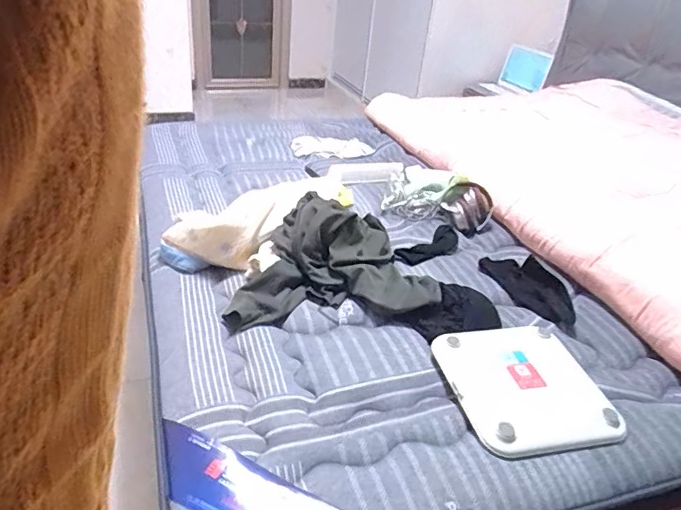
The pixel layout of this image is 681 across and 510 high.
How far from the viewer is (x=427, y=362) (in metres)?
0.908

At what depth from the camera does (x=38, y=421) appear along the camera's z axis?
0.462 ft

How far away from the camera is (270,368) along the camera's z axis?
0.886 meters

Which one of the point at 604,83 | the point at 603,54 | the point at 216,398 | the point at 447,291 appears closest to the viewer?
the point at 216,398

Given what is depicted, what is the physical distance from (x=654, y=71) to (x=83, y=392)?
186.9 centimetres

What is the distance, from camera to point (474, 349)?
0.910 metres

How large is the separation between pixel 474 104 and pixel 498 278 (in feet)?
3.641

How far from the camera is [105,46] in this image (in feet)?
0.364

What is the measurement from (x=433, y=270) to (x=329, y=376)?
1.351ft

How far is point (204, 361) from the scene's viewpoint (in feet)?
2.878

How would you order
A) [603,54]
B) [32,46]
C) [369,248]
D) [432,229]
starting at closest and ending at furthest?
[32,46]
[369,248]
[432,229]
[603,54]

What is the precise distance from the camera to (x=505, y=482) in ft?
2.679

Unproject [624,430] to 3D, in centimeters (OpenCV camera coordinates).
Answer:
(43.3, 26.9, 82.0)

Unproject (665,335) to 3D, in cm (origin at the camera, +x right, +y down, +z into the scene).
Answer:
(58.9, 14.6, 98.1)

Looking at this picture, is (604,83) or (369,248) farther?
(604,83)

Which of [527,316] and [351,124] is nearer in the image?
[527,316]

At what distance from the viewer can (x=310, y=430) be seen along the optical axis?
2.615 ft

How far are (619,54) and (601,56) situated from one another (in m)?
0.134

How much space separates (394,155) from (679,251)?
0.902 meters

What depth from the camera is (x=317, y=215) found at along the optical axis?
111.9cm

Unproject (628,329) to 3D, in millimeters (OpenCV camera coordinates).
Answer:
(552, 144, 1034)

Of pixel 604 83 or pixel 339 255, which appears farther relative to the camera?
pixel 604 83

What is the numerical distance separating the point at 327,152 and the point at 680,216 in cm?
100.6
